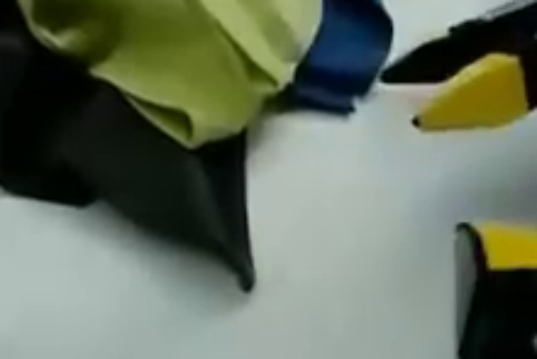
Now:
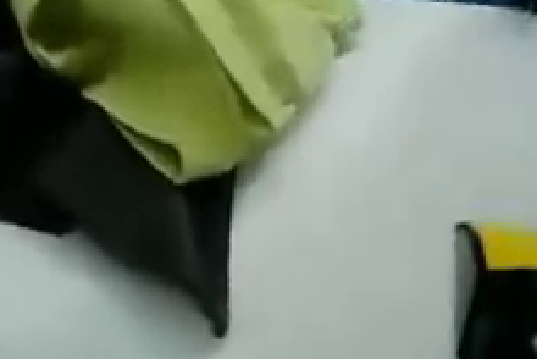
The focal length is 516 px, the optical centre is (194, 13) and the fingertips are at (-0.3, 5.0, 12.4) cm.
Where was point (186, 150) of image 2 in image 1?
[196, 115]
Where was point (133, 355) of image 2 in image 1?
[157, 320]
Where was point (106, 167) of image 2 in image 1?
[120, 137]
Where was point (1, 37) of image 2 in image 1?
[8, 21]
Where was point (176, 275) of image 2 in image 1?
[199, 235]
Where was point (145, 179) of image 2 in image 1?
[159, 146]
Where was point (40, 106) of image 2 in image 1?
[50, 85]
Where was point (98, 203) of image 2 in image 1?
[116, 173]
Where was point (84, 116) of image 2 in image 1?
[94, 91]
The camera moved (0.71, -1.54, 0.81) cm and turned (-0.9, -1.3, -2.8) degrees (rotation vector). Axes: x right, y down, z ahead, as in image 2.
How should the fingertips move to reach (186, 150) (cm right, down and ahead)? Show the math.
In image 1: (196, 115)
Lens distortion: small
Without the rotation = (196, 115) rotated by (0.9, 1.3, 2.8) degrees = (203, 107)
Parallax in y = 107 - 150 = -43 px
Pixels from centre = 107 - 13 = 94 px
Depth = (focal length * move down - pixels from centre * move ahead) / parallax = (516 * (-1.54) - 94 * 0.81) / (-43) = (-794.64 - 76.14) / (-43) = -870.78 / (-43) = 20.3 cm
Right of the camera = (x - centre x) * depth / focal length = (186 - 194) * 20.3 / 516 = -0.3 cm
Down from the camera = (y - centre y) * depth / focal length = (150 - 13) * 20.3 / 516 = 5.4 cm
Offset = (right, down, depth) - fingertips = (-0.3, 5.4, 20.3) - (-0.3, 5.0, 12.4) = (0.0, 0.4, 7.9) cm
Between the fingers? no
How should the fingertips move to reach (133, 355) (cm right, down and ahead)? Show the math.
In image 1: (157, 320)
Lens distortion: too large to triangulate
Depth: about 14.8 cm
Right of the camera: about -2.1 cm
Down from the camera: about 11.7 cm
Offset = (right, down, depth) - fingertips = (-2.1, 11.7, 14.8) - (-0.3, 5.0, 12.4) = (-1.8, 6.7, 2.4) cm
Between the fingers? no
